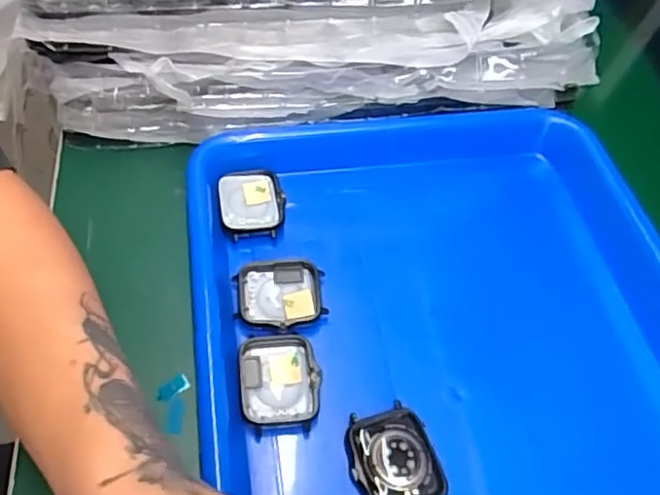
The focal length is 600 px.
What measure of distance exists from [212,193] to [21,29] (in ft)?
0.478

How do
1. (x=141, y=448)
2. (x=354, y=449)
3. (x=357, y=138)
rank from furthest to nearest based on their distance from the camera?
(x=357, y=138) > (x=354, y=449) > (x=141, y=448)

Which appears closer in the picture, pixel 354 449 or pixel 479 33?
pixel 354 449

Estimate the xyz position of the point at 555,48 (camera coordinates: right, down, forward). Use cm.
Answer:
(13.0, -11.8, 36.6)

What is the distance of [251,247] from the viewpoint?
35.8cm

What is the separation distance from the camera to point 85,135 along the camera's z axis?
368mm

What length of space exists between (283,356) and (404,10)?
20.6cm

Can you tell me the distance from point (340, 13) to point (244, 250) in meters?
0.150

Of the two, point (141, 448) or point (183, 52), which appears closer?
point (141, 448)

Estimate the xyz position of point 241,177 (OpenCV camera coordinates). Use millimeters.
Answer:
(-55, -43, 357)

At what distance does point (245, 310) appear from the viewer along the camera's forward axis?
1.041 ft

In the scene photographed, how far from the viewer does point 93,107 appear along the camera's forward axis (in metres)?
0.357

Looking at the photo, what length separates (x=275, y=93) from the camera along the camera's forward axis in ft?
1.182

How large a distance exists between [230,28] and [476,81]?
0.150 m

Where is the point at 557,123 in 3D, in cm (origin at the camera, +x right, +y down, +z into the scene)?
(13.8, -7.8, 38.7)

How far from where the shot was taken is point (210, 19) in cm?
33.8

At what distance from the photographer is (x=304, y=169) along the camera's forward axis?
0.376m

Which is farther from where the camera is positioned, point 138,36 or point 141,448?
point 138,36

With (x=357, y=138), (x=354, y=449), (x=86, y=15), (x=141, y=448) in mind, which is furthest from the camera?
(x=357, y=138)

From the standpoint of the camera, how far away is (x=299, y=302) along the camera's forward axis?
32.8 cm

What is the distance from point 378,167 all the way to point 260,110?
83mm

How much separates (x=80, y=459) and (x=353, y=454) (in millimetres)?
135

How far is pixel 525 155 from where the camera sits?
0.396m
